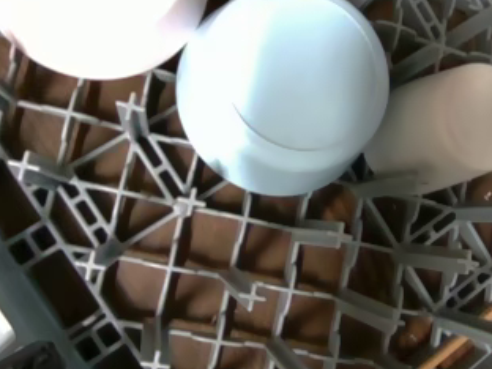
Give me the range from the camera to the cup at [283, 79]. I'd estimate 252 mm.
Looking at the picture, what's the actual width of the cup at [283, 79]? Just about 102 mm.
